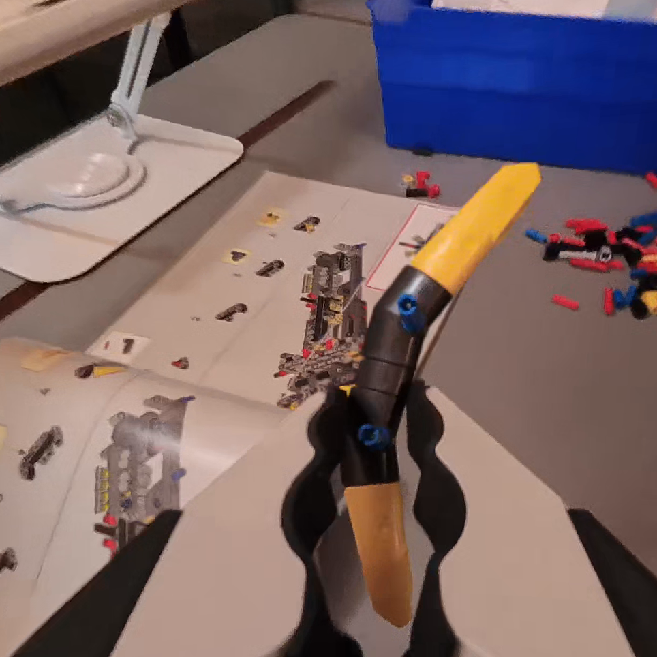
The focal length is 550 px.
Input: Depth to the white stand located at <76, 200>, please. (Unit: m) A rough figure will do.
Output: Somewhere near 0.48 m.
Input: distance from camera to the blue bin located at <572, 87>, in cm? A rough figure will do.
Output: About 44 cm from the camera.
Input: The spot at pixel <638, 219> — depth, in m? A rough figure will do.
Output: The depth is 0.40 m.
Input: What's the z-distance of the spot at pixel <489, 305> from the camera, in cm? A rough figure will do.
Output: Around 36 cm.
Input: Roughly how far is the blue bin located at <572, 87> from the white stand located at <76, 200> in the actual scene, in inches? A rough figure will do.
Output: Straight line: 15 in.
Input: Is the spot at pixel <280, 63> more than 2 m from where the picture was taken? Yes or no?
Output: no
